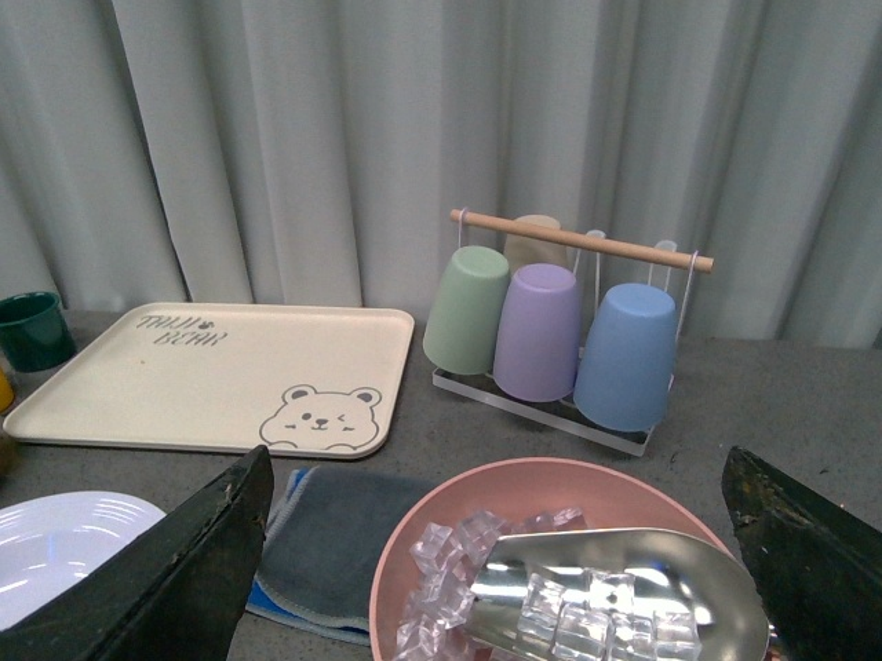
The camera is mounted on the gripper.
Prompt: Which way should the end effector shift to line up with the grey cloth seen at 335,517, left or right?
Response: left

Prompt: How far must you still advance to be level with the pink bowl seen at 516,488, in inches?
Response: 7.3 in

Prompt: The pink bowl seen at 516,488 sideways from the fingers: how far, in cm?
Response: 4.0 cm right

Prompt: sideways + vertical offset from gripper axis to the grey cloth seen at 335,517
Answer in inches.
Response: 3.6 in left, then 10.4 in down

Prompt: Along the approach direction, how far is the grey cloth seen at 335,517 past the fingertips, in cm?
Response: 22.2 cm

